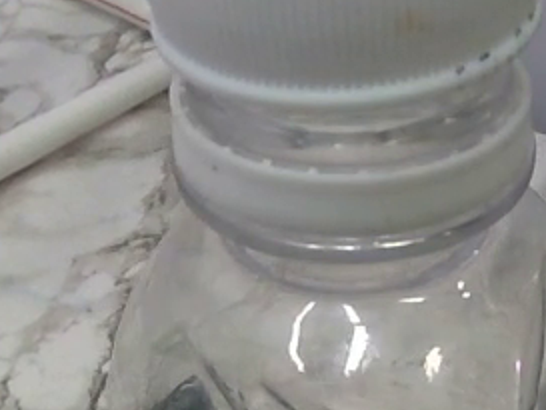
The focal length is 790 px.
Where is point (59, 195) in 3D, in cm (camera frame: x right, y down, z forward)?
(-14.3, -0.5, 56.9)

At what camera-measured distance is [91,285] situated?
1.664 ft

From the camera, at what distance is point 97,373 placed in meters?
0.455

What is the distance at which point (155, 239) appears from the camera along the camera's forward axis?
54.1 centimetres

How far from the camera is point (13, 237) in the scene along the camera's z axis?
1.753 ft

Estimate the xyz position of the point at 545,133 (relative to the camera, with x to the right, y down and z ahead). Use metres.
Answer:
(0.260, -0.071, 0.735)

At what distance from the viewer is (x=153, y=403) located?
8.9 cm

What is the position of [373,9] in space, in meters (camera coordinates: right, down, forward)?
(0.006, -0.012, 0.051)

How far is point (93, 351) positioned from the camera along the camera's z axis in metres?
0.466

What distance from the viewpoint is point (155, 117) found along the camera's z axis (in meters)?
0.649

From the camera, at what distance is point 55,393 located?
0.443 metres

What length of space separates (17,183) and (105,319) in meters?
0.142

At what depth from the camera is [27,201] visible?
563mm
